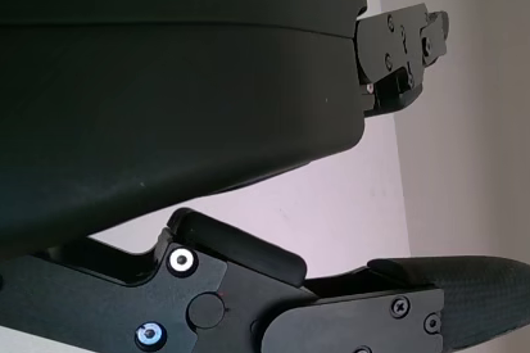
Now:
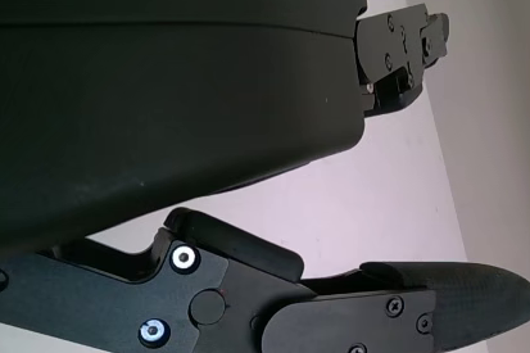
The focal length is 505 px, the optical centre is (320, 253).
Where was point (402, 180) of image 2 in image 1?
[360, 237]
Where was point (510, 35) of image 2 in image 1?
[477, 108]
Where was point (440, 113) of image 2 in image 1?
[405, 171]
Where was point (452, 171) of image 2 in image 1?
[411, 227]
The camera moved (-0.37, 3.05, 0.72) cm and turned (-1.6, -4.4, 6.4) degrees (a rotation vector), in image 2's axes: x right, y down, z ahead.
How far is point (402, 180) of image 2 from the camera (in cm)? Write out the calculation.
In image 1: (360, 237)
Lens distortion: small
With the camera's turn undone = (360, 237) rotated by (1.6, 4.4, -6.4) degrees = (396, 216)
Shift in y = 216 - 180 = 36 px
Pixels from centre = 216 - 253 = -37 px
Depth = (focal length · move down - pixels from centre · move ahead) / shift = (505 · 3.05 - (-37) · 0.72) / 36 = (1540.25 - (-26.64)) / 36 = 1566.89 / 36 = 43.5 cm
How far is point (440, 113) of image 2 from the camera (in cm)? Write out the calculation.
In image 1: (405, 171)
Lens distortion: small
With the camera's turn undone = (405, 171) rotated by (1.6, 4.4, -6.4) degrees = (435, 144)
Shift in y = 144 - 113 = 31 px
Pixels from centre = 144 - 253 = -109 px
Depth = (focal length · move down - pixels from centre · move ahead) / shift = (505 · 3.05 - (-109) · 0.72) / 31 = (1540.25 - (-78.48)) / 31 = 1618.73 / 31 = 52.2 cm
